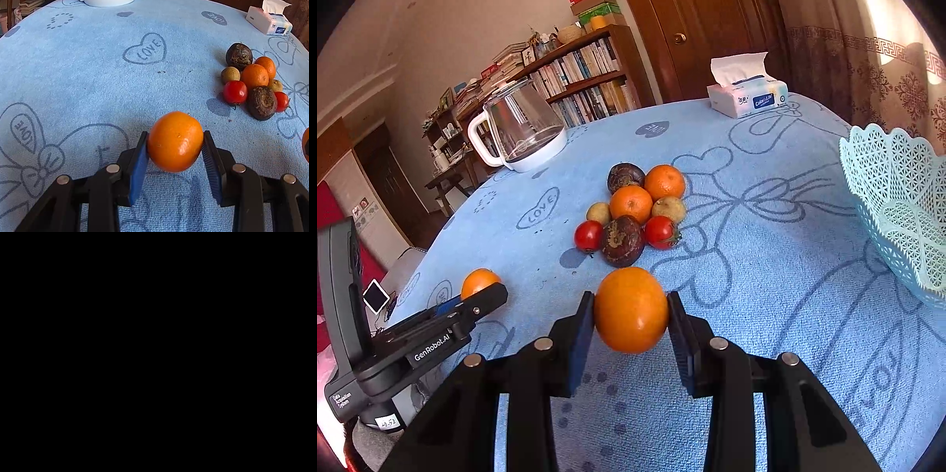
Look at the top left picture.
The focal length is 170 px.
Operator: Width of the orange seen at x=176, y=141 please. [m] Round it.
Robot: 0.03 m
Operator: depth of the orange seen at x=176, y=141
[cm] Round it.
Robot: 10 cm
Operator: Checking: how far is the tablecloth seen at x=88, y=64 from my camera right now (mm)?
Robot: 192 mm
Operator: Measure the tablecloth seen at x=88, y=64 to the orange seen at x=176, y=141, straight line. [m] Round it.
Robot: 0.16 m
